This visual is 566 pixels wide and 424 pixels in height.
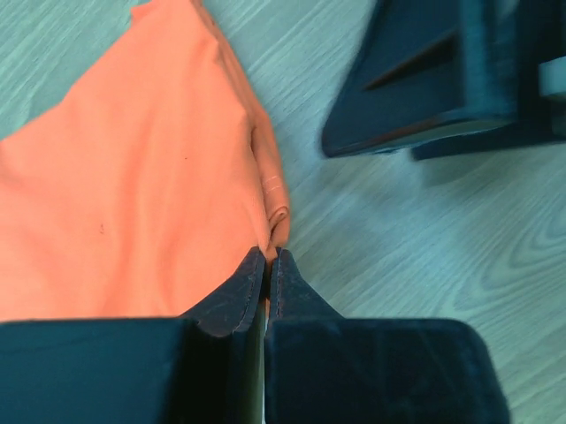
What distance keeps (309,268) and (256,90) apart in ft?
0.388

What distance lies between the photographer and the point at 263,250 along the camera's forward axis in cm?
13.8

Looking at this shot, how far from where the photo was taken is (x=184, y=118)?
21.2cm

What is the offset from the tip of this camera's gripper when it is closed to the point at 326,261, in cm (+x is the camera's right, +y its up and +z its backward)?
(3.1, -1.1, -6.6)

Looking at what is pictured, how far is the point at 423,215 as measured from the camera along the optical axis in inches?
8.13

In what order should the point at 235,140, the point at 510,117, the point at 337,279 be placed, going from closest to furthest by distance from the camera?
1. the point at 510,117
2. the point at 235,140
3. the point at 337,279

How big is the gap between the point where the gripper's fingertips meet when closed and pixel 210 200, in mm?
74

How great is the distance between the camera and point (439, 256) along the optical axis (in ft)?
0.674

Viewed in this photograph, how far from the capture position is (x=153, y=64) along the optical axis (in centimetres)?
21.8

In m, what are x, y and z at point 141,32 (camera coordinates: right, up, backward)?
(-0.091, 0.118, -0.218)

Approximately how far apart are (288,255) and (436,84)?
7.6 cm

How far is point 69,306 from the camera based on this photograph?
23.2 cm

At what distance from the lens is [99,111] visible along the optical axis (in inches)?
8.79

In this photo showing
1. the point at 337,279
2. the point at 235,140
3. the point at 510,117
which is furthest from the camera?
the point at 337,279

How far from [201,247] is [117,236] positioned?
0.199 feet

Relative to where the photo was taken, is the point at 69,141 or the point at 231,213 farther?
the point at 69,141

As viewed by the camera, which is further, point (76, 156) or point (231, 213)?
point (76, 156)

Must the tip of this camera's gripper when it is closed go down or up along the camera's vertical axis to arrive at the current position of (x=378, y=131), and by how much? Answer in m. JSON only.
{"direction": "up", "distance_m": 0.046}

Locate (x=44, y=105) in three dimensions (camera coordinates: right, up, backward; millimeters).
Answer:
(-171, 79, -243)

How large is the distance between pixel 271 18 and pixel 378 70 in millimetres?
131

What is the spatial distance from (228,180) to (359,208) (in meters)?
0.080

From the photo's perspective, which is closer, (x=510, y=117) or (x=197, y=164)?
(x=510, y=117)

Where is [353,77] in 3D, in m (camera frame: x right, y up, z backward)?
(0.026, 0.053, -0.132)

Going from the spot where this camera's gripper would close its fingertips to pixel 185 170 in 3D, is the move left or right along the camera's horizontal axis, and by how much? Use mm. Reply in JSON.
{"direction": "left", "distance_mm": 56}

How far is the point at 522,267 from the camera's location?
0.199 m

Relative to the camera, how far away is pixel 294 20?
8.51 inches

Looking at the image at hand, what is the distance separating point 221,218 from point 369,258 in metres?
0.092
